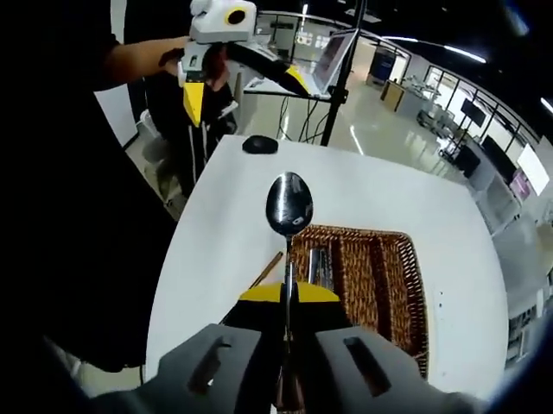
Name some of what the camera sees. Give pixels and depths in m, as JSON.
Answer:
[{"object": "spoon", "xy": [289, 205], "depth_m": 0.144}]

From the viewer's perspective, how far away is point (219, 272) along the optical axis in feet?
0.900

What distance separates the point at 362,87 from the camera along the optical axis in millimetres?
4979

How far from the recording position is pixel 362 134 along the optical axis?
2620 millimetres

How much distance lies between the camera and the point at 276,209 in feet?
0.477

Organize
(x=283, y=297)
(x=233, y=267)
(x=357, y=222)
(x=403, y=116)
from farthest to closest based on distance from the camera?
(x=403, y=116)
(x=357, y=222)
(x=233, y=267)
(x=283, y=297)

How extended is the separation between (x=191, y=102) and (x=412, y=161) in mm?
3217

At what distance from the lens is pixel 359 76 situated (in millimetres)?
4952

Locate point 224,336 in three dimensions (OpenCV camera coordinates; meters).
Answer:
(-0.024, 0.053, 0.053)

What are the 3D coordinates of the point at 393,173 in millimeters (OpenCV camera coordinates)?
(356, -90, 528)

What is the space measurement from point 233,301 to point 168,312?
0.116 m

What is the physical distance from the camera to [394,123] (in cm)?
336.9

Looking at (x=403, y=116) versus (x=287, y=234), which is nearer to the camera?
(x=287, y=234)

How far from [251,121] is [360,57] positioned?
5.378 meters

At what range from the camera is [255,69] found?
209mm

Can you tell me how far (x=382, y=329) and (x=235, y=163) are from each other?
0.495 metres

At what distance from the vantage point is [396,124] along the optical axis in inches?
132.49

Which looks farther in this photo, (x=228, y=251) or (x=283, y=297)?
(x=228, y=251)
